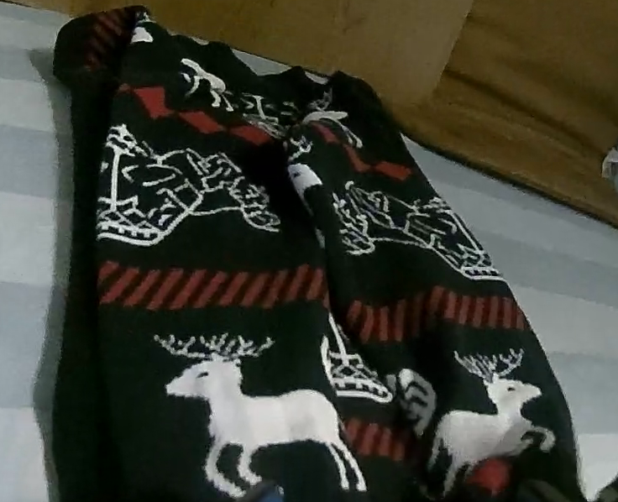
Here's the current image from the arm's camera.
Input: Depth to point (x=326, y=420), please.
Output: 21.6 centimetres.
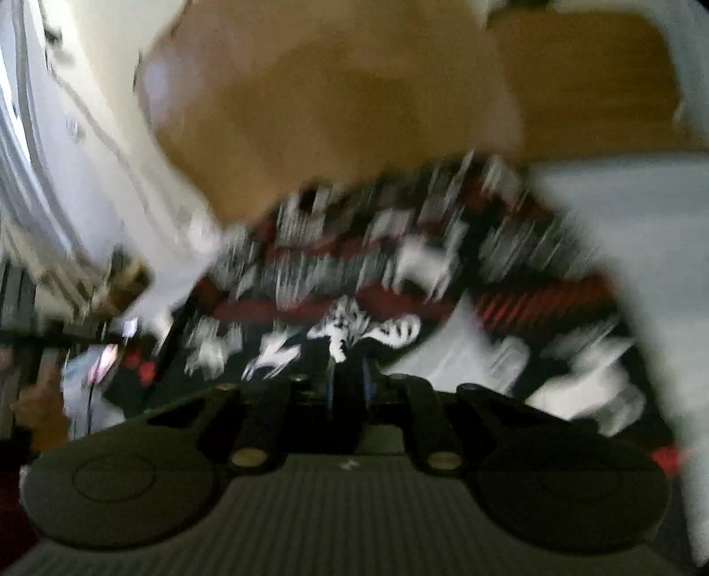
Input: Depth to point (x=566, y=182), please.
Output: 36.1 centimetres.
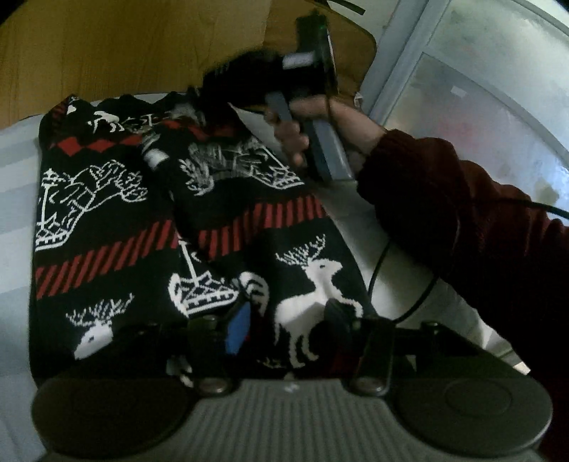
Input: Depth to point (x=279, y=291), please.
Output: 15.3 centimetres.
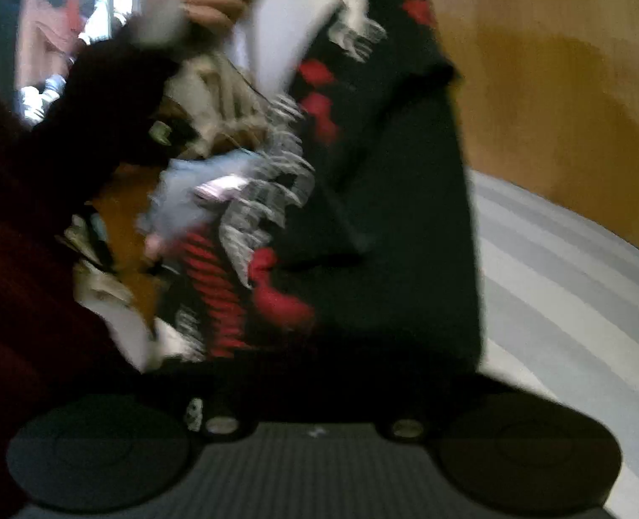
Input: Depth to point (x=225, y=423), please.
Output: 5.8 centimetres.
